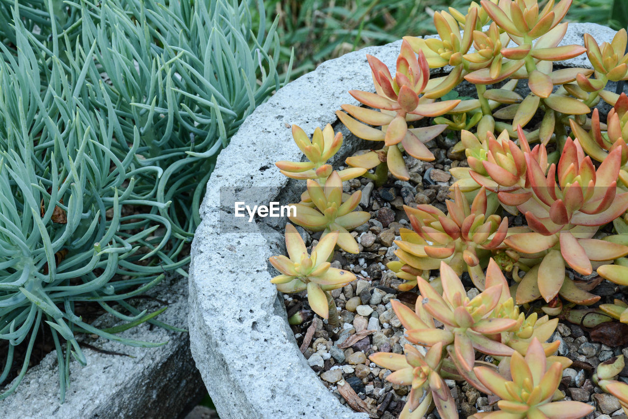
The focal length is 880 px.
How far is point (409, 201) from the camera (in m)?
0.53
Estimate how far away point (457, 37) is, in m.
0.49
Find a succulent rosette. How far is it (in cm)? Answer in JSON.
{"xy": [395, 114], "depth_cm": 48.6}
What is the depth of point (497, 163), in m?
0.43
